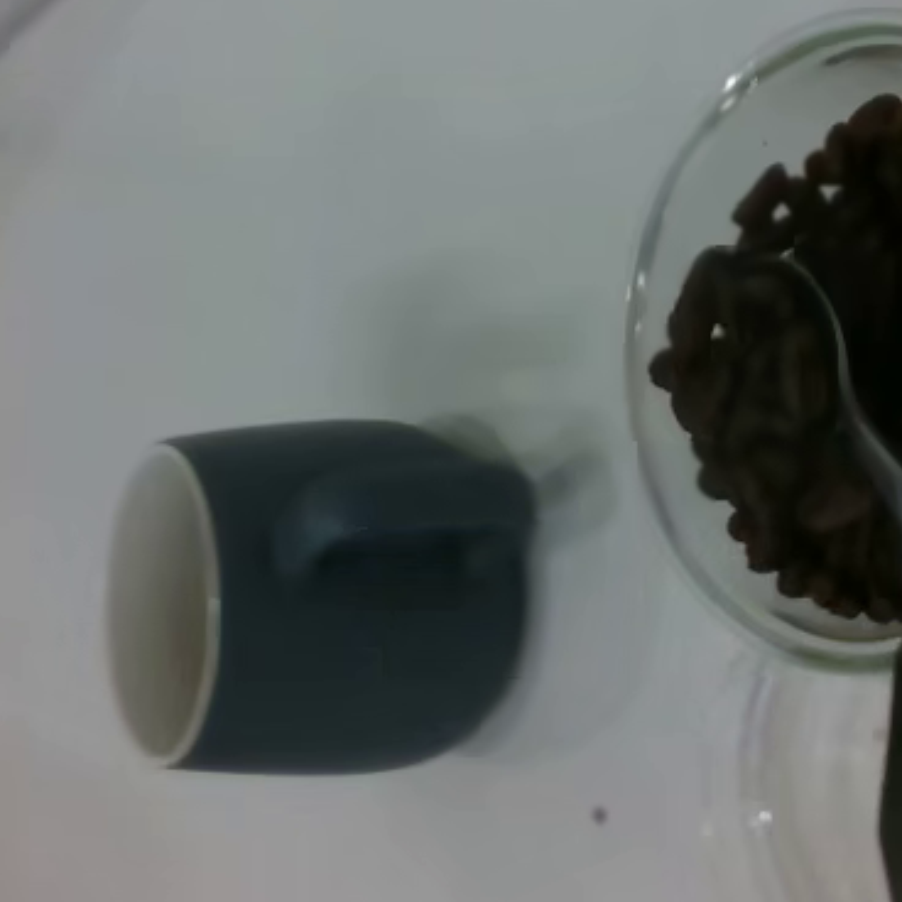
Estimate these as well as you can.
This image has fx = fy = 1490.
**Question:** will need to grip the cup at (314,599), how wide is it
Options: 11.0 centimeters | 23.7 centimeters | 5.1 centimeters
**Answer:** 11.0 centimeters

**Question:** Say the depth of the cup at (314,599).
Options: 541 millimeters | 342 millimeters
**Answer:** 342 millimeters

